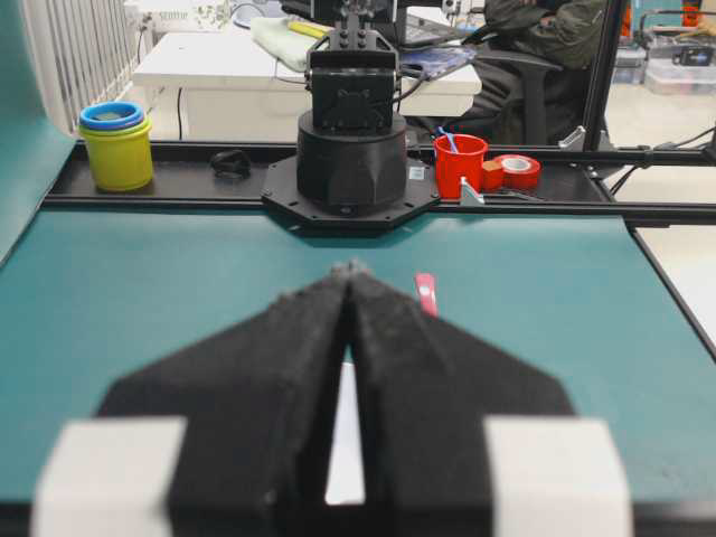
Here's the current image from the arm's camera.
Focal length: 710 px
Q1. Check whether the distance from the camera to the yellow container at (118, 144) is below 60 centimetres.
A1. no

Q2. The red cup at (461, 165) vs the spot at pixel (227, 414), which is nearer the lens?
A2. the spot at pixel (227, 414)

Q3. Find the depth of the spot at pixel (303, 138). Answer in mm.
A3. 749 millimetres

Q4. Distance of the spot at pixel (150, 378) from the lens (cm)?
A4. 6.9 centimetres

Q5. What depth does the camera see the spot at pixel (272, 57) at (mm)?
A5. 1496 millimetres

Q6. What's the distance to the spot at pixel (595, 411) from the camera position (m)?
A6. 0.543 metres

